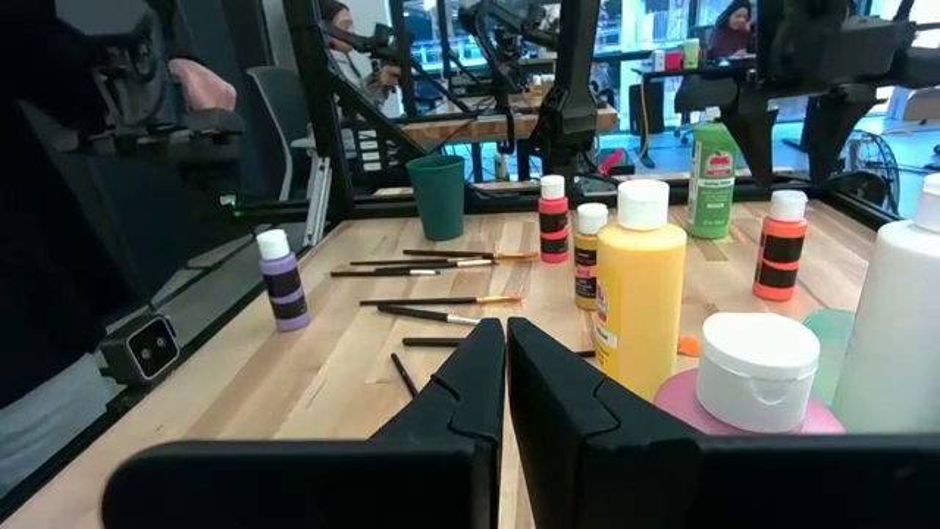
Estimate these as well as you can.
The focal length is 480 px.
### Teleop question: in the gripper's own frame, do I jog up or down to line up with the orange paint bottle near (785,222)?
down

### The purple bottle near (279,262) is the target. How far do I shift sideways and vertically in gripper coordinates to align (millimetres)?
192 mm to the left, 104 mm down

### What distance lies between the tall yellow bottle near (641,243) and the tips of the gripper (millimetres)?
about 174 mm

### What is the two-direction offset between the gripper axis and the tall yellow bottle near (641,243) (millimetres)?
83 mm to the right, 25 mm down

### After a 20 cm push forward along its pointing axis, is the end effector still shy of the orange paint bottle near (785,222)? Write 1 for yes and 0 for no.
1

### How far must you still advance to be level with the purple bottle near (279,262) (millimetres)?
about 332 mm

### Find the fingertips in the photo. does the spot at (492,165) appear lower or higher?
higher

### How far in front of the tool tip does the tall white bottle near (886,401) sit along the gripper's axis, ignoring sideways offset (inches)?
about 4.5 in

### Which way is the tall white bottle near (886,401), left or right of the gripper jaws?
right

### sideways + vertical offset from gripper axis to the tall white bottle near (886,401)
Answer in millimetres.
211 mm to the right, 101 mm down

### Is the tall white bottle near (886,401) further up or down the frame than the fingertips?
down

